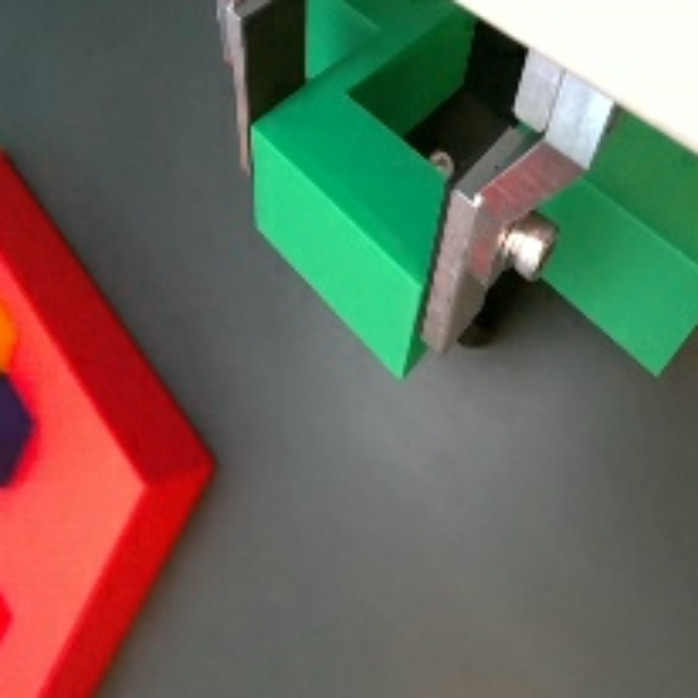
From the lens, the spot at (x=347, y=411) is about 246 millimeters away.
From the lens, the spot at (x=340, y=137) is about 156 millimeters away.
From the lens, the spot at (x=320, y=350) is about 250 millimeters away.
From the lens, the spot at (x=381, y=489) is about 240 millimeters away.
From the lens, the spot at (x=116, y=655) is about 297 millimeters away.
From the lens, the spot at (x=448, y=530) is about 229 millimeters away.
